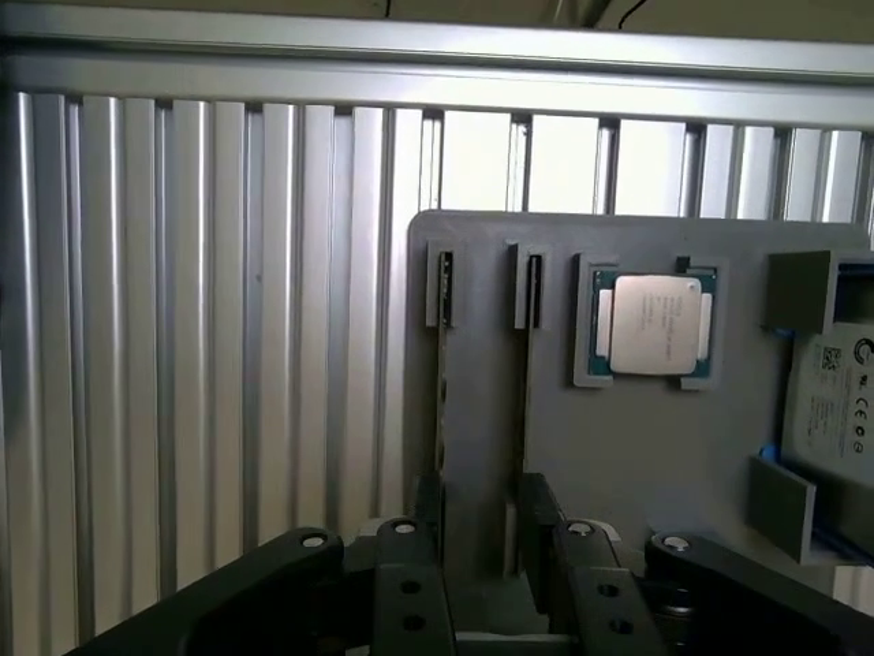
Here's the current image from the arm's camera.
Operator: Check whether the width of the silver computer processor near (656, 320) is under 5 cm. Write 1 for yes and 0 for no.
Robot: 1
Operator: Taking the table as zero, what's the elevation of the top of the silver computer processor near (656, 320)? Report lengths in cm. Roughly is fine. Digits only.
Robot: 2
